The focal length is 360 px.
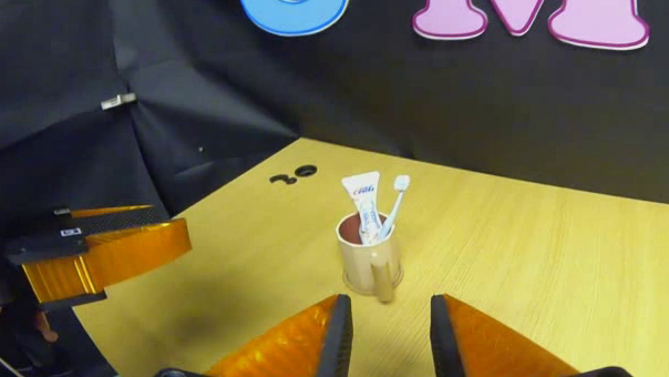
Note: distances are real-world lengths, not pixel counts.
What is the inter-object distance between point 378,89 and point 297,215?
319mm

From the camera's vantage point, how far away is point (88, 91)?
0.769 meters

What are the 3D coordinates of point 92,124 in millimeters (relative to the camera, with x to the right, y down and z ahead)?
(-717, -172, 844)

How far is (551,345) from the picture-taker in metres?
0.343

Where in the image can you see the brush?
[393, 199]

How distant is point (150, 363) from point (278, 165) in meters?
0.605

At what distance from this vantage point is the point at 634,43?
0.321 meters

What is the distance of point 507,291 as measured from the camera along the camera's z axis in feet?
1.434

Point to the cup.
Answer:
[368, 268]

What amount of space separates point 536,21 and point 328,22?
362 millimetres

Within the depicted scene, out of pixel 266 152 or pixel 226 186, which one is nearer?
pixel 226 186

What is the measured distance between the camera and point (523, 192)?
609 millimetres

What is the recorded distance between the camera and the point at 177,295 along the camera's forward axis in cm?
53.8

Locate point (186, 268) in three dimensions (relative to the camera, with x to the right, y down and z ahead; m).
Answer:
(-0.270, 0.170, 0.592)

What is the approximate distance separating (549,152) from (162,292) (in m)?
0.739

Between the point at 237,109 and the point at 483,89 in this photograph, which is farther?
the point at 237,109

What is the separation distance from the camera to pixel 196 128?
0.973 m

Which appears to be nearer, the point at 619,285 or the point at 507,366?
the point at 507,366

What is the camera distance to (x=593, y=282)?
1.308 feet
